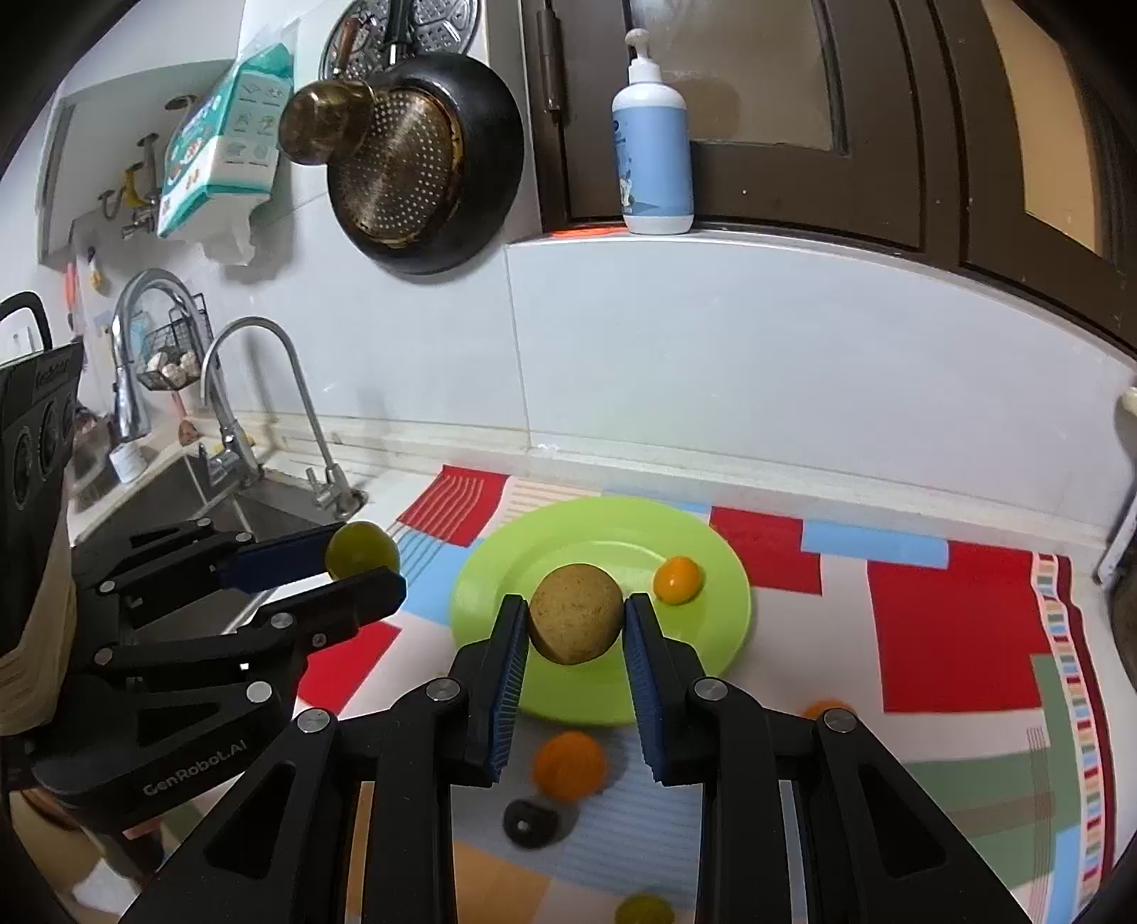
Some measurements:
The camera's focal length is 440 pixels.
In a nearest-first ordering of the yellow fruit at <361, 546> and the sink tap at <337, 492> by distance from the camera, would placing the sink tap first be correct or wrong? Wrong
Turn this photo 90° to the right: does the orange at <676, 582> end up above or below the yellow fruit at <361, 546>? Below
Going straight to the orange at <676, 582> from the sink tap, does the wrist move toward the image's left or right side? Right
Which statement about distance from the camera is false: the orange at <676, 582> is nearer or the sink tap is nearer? The sink tap is nearer
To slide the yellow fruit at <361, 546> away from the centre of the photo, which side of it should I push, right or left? Right
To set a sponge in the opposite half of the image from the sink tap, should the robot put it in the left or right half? Right
